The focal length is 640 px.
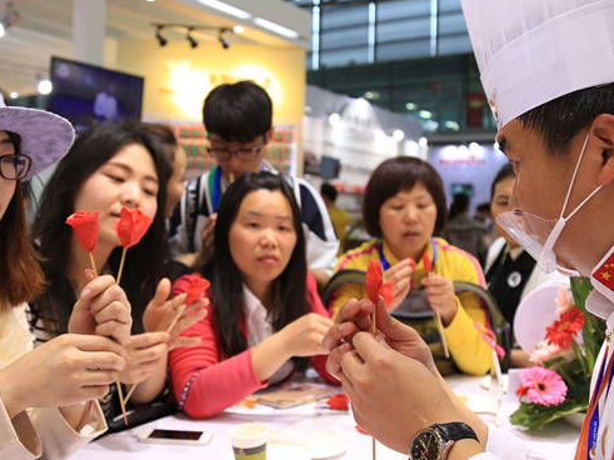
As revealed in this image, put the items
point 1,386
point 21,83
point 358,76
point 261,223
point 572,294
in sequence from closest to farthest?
point 1,386 → point 572,294 → point 261,223 → point 21,83 → point 358,76

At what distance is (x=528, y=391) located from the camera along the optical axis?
2124 millimetres

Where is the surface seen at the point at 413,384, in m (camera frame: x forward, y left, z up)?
(1.15, -0.19, -0.28)

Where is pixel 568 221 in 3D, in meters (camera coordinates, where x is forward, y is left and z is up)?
(1.13, -0.46, 0.01)

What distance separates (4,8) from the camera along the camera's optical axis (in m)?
7.84

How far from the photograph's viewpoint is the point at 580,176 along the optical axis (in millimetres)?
1087

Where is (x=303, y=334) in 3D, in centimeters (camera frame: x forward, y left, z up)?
(231, 1, -38)

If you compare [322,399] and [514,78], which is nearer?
[514,78]

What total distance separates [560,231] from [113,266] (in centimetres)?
196

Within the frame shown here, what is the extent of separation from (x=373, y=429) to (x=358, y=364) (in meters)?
0.13

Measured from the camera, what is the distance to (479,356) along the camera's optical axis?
9.60 feet

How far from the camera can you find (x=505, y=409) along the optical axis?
241cm

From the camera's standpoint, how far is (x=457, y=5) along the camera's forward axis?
50.7ft

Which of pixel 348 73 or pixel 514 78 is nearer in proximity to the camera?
pixel 514 78

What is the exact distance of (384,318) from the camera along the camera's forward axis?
1.49 m

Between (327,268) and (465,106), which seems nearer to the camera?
(327,268)

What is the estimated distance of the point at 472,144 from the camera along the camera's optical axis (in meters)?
16.1

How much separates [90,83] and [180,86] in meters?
2.90

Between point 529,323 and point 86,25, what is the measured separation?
5.10m

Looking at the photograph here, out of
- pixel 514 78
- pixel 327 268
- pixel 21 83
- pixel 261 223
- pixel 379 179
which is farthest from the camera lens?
pixel 21 83

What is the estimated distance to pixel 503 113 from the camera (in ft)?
4.11

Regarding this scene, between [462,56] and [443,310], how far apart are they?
549 inches

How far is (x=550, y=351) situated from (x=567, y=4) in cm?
133
